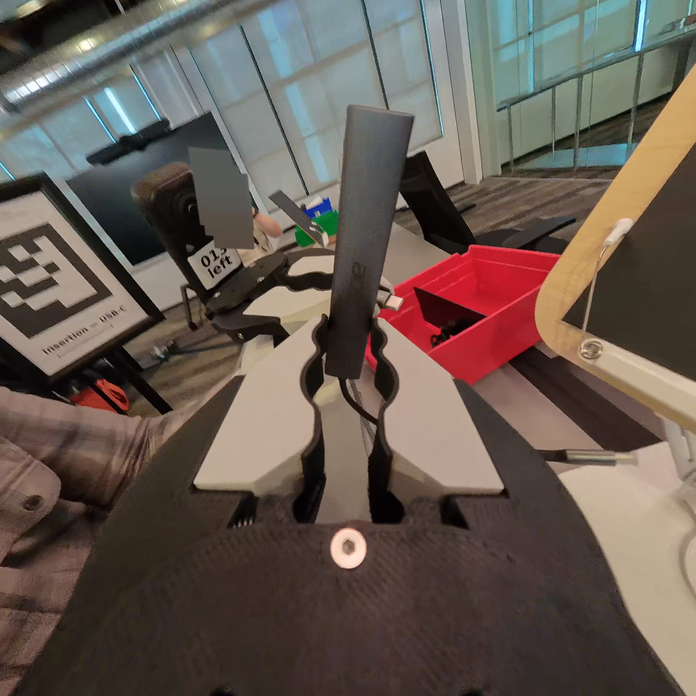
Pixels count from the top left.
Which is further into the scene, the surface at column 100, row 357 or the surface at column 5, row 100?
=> the surface at column 5, row 100
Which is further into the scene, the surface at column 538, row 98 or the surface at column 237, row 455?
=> the surface at column 538, row 98
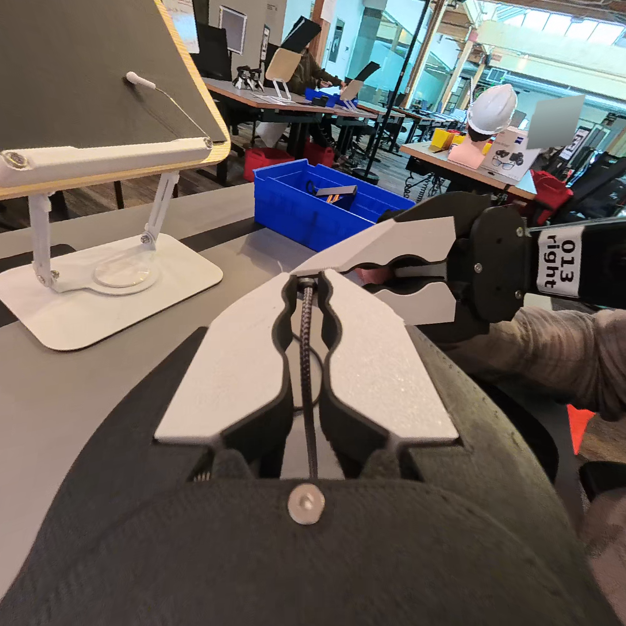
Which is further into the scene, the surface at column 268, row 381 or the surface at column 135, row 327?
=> the surface at column 135, row 327
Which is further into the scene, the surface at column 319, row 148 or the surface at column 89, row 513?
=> the surface at column 319, row 148
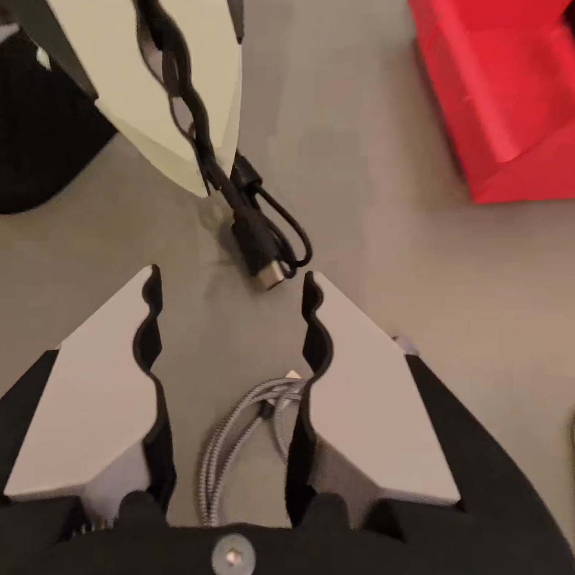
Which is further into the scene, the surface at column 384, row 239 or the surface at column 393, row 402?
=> the surface at column 384, row 239
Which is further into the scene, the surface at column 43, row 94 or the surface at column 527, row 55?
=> the surface at column 527, row 55
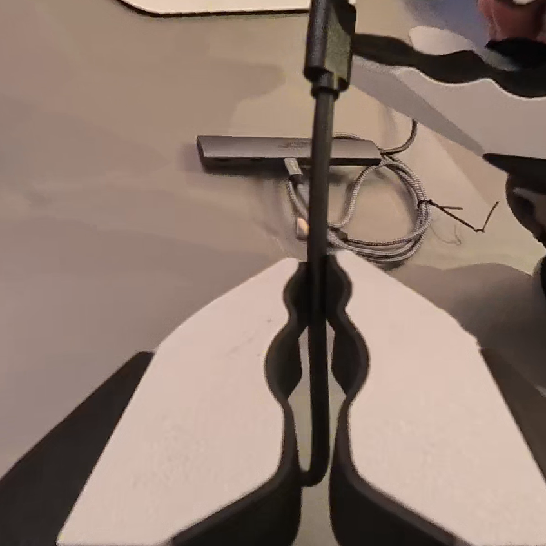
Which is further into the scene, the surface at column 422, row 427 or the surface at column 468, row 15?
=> the surface at column 468, row 15
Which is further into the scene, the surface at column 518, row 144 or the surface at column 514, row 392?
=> the surface at column 518, row 144
